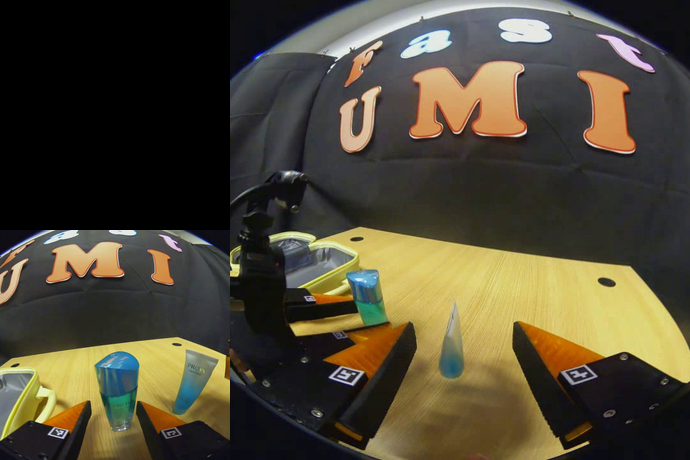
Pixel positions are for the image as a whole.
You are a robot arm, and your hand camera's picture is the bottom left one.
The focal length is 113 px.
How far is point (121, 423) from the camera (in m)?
0.13
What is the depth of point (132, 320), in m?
0.57
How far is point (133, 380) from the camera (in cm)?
10.2
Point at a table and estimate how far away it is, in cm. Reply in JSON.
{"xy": [86, 366], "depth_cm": 38.6}
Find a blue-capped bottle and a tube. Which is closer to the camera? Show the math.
Blue-capped bottle: pixel (117, 391), depth ≈ 10.1 cm
Tube: pixel (192, 380), depth ≈ 14.0 cm
Depths: 10.1 < 14.0
Closer to the camera: blue-capped bottle
